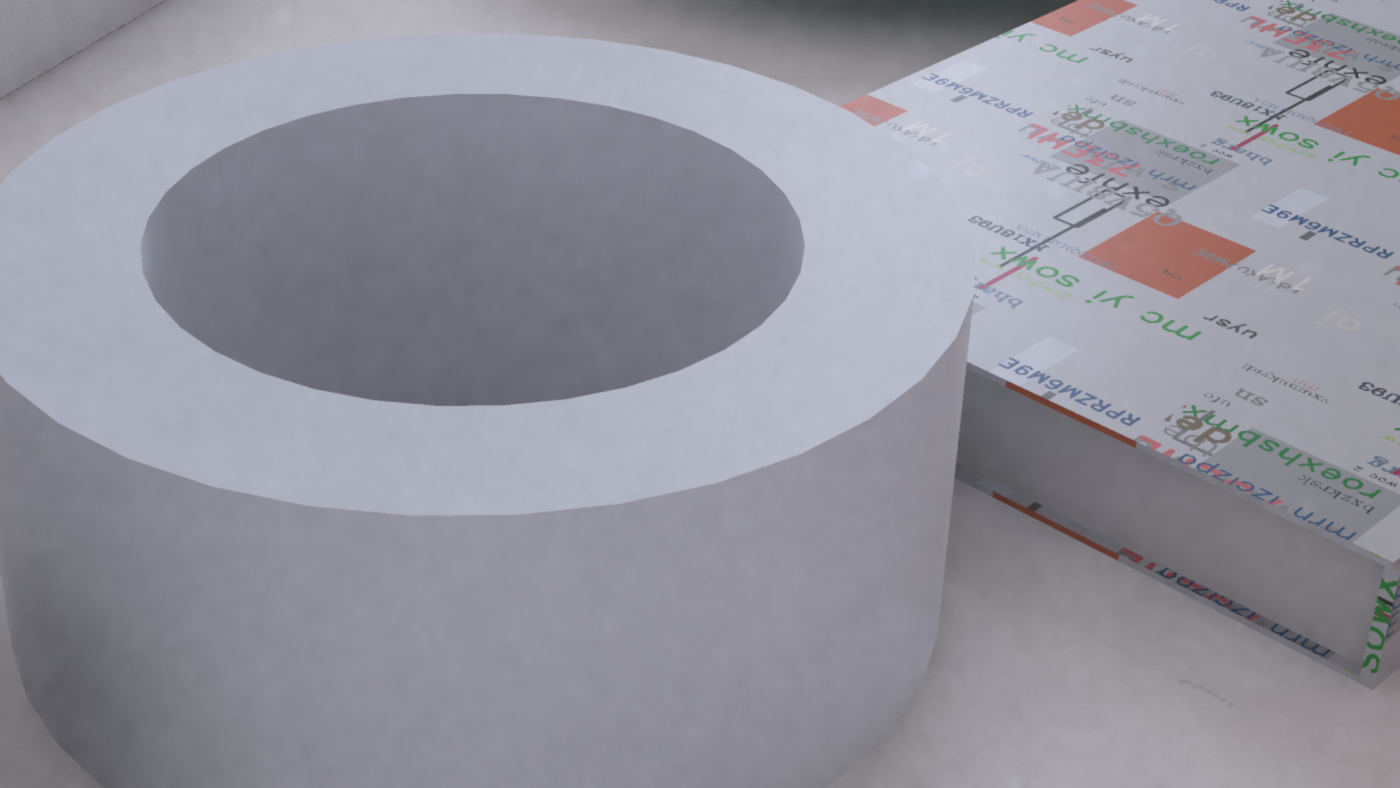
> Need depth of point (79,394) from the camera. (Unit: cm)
~24.2 cm
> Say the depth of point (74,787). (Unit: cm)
~26.3 cm
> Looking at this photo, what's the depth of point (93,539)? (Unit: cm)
~24.3 cm
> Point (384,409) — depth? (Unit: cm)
~24.2 cm
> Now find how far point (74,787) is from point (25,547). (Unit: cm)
~2.8 cm
